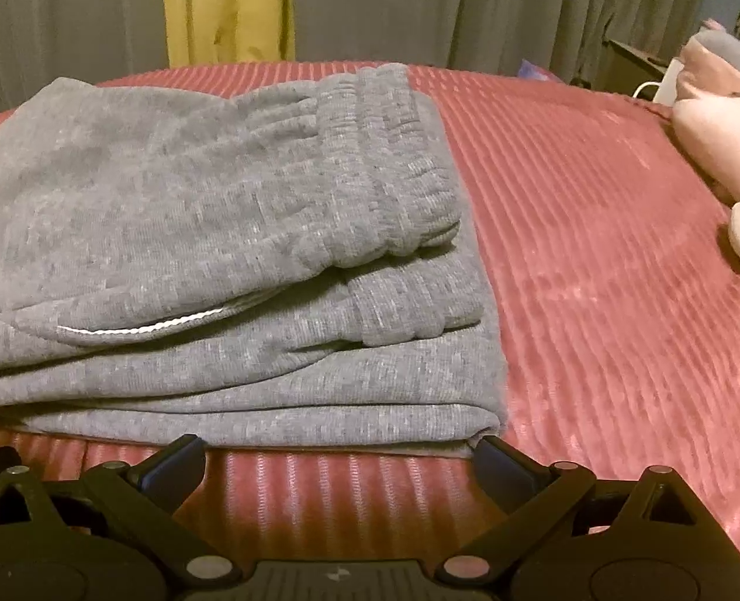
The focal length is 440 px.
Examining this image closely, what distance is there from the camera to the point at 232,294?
0.142 metres

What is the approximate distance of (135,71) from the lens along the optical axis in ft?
2.984

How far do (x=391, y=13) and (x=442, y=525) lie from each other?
1184 millimetres

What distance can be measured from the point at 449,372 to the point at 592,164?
1.004ft

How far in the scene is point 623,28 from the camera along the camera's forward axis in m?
1.045

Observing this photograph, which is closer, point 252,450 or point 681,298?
point 252,450

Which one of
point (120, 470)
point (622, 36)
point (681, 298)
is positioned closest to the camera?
point (120, 470)

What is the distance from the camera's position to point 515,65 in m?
1.136

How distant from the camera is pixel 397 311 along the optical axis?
0.158m

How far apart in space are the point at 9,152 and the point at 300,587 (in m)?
0.284

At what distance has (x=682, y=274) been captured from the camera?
271mm

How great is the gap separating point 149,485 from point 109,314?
7.0 cm

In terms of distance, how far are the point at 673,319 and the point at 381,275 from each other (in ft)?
0.709

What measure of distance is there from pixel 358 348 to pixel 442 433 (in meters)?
0.046

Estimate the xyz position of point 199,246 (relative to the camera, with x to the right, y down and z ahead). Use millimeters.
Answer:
(-68, -22, 162)

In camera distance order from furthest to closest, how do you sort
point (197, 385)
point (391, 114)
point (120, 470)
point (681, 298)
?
point (681, 298), point (391, 114), point (197, 385), point (120, 470)

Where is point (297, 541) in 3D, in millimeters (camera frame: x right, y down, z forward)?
(-26, 90, 141)

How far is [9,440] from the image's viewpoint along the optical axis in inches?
5.67

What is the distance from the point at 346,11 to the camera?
940 millimetres

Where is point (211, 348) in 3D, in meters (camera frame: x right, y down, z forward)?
(-0.057, 0.017, 0.146)

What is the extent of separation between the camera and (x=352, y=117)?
19.7 centimetres

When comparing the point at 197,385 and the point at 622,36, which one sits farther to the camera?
the point at 622,36

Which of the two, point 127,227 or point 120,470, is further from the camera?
point 127,227
